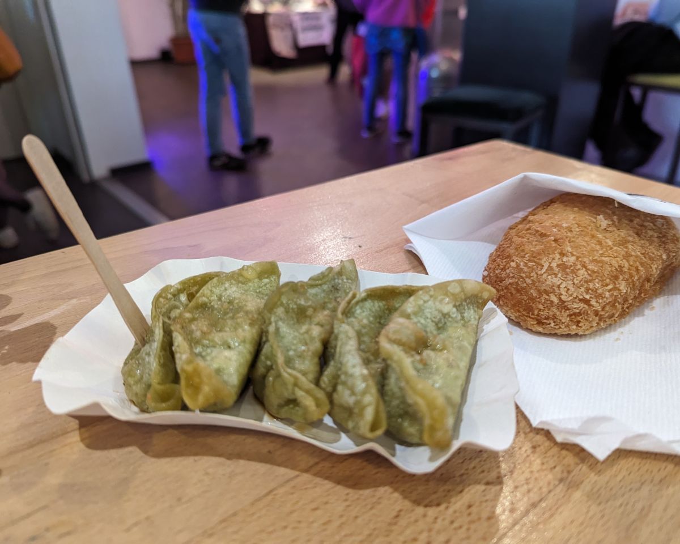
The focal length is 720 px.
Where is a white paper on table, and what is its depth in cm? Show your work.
Pixel: (111, 342)
Edges: (47, 352), (513, 396)
Size in pixels = sqrt((513 - 47)**2 + (396 - 352)**2) = 468 px
True size ~ 18.5 cm
Depth = focal length * true size / size in pixels = 720 * 18.5 / 468 = 28.5 cm
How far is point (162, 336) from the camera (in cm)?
28.6
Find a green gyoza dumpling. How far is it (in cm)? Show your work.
Pixel: (430, 360)
Edges: (408, 441), (453, 281)
Size in pixels = sqrt((453 - 408)**2 + (441 - 281)**2) = 166 px
True size ~ 6.5 cm
Depth = focal length * true size / size in pixels = 720 * 6.5 / 166 = 28.2 cm
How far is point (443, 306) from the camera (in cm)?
29.0
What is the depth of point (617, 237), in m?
0.32
